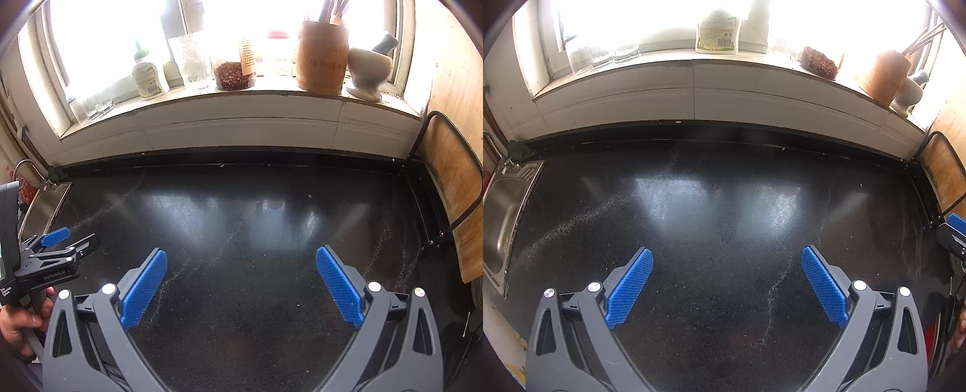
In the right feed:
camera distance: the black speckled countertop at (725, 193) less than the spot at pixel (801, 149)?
Yes

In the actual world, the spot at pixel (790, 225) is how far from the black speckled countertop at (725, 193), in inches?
Roughly 4.8 inches in a straight line.

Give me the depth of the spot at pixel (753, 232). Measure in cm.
27.5 centimeters.

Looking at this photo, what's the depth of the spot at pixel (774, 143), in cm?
Somewhere near 38.0 centimeters.

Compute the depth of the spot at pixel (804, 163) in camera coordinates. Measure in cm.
Maybe 36.4 centimeters.

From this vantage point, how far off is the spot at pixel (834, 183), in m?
It's roughly 0.344 meters from the lens.

